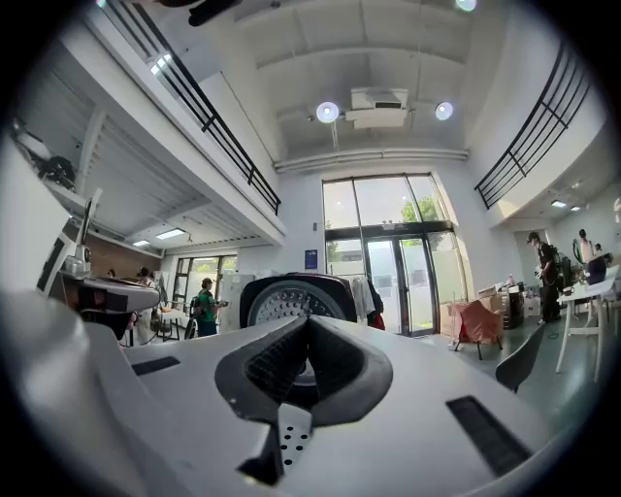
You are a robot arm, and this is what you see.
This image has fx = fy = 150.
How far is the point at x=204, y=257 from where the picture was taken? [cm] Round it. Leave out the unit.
442
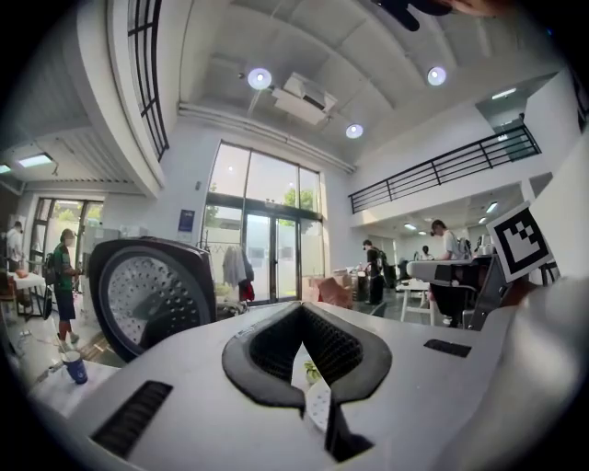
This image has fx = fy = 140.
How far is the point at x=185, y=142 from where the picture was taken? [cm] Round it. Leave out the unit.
246
